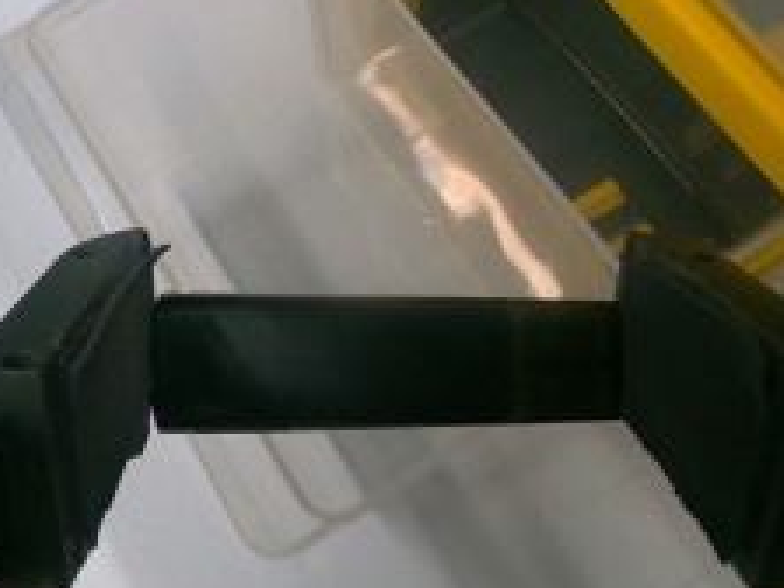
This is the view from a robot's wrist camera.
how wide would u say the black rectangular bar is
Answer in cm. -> About 1.6 centimeters.
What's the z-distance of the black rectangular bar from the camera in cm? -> It's 9.1 centimeters away.
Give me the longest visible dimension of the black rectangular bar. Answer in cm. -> Estimated 5.8 centimeters.
